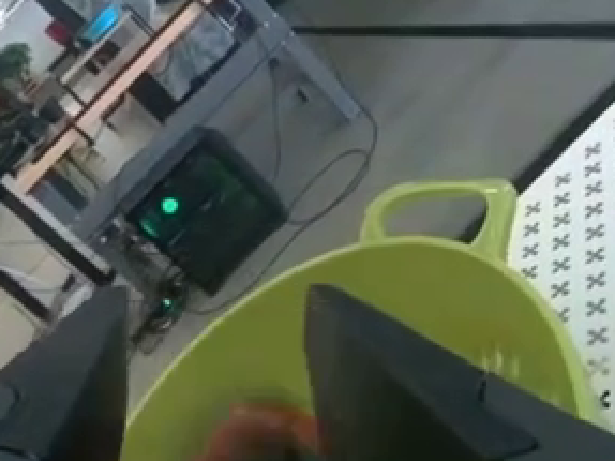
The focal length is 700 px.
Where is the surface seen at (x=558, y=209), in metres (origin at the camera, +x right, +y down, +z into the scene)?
(0.091, -0.009, 0.283)

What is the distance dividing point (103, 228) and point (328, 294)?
2.84 m

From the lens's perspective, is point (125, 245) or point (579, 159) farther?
point (125, 245)

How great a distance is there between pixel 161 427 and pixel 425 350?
0.17 metres

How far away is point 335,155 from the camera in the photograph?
303.8 cm

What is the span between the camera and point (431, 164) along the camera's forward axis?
97.96 inches

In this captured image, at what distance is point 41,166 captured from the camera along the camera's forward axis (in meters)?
2.60

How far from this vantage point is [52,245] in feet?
9.85

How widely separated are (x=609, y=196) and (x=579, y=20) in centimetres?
246.2

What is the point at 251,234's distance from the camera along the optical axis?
114.91 inches

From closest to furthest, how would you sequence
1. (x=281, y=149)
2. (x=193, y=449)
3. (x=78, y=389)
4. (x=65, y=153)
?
(x=78, y=389)
(x=193, y=449)
(x=65, y=153)
(x=281, y=149)

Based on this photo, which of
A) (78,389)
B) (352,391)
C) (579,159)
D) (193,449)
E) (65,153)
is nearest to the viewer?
(78,389)

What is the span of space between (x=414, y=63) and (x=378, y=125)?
38.6cm

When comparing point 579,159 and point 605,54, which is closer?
point 579,159

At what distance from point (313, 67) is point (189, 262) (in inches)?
41.72

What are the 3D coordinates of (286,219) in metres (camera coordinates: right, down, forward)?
(-0.100, -0.046, 2.929)

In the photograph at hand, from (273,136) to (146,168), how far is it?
1001 mm

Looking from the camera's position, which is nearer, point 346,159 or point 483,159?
point 483,159

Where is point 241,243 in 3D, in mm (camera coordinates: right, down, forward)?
(-285, 53, 2914)

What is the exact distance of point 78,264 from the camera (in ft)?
10.18

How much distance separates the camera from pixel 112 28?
2798mm

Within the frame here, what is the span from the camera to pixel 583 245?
26.2 centimetres

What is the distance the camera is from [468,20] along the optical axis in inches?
121.03
